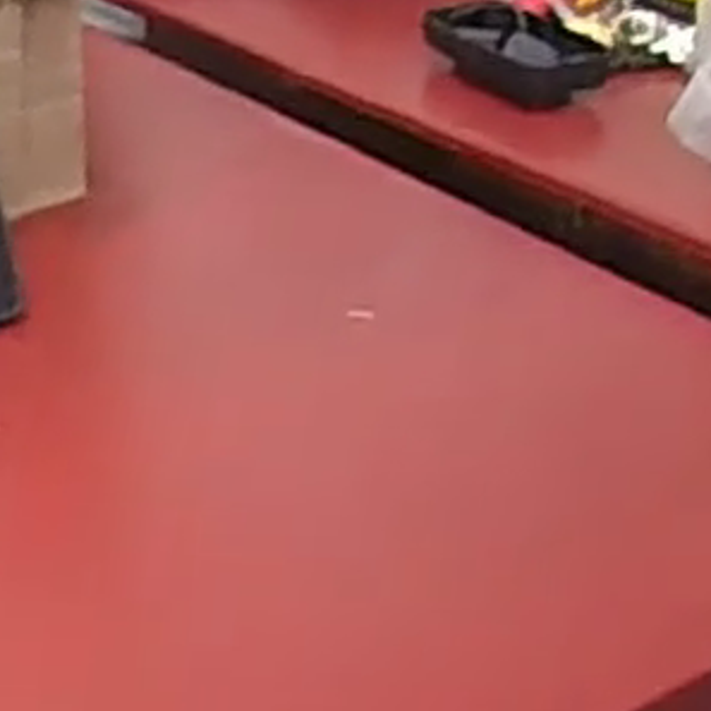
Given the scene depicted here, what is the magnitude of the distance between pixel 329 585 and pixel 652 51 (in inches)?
15.05

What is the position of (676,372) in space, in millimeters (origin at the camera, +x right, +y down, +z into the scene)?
(135, 7, 744)

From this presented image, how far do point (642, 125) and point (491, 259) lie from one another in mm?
97

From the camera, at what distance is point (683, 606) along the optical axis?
21.62 inches

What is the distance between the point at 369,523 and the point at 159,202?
309mm

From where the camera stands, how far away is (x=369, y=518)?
2.285 feet

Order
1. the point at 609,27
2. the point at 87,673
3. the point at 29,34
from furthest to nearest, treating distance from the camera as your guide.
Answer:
the point at 609,27
the point at 29,34
the point at 87,673

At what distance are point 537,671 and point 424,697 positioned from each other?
3.6cm

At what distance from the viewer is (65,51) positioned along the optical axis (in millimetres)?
767

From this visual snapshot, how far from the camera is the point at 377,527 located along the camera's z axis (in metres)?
0.685

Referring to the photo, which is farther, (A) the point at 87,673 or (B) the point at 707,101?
(B) the point at 707,101

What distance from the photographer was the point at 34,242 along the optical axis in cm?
94.0

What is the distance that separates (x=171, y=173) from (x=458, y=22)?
180mm

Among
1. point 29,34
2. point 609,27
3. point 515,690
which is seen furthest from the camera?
point 609,27

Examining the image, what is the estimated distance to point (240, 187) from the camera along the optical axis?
931mm

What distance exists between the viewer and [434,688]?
55.6 centimetres

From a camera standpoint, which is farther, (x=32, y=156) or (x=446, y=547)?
(x=32, y=156)

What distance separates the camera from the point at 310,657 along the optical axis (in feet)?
1.963

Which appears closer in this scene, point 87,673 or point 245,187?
point 87,673

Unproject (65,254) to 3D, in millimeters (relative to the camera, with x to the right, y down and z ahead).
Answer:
(-155, -54, 937)

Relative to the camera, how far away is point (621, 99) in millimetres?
863

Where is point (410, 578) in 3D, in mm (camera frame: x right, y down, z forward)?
(20, 79, 631)

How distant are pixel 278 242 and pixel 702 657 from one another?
44.5cm
